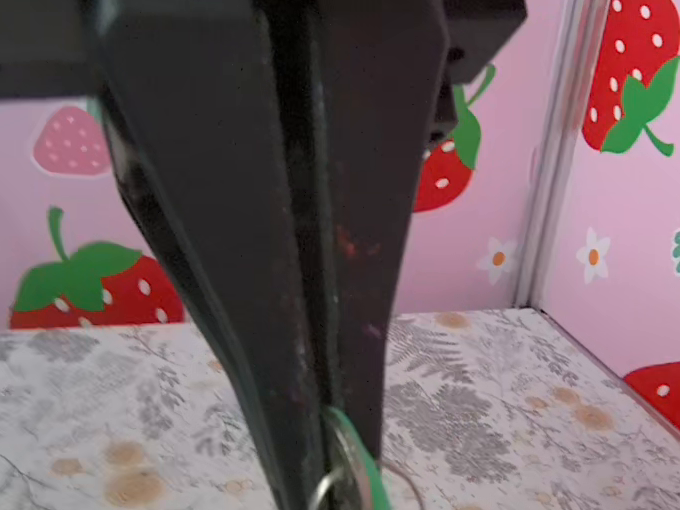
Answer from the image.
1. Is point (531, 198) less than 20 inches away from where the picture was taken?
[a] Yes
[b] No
b
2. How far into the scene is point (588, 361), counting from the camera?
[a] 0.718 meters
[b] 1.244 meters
a
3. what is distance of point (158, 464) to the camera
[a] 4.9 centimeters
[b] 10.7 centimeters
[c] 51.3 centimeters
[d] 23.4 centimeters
c
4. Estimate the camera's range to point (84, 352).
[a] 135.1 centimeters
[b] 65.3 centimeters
b
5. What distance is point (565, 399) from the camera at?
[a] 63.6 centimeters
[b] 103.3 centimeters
a
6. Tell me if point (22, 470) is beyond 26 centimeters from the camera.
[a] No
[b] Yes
b
